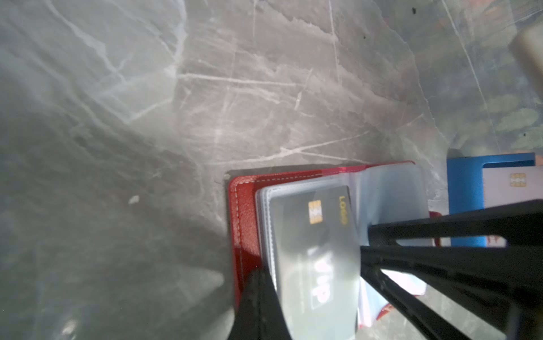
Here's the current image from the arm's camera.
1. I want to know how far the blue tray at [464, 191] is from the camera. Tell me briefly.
It's about 7.4 inches away.
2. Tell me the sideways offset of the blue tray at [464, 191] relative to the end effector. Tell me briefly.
About 8.0 inches to the right, I think.
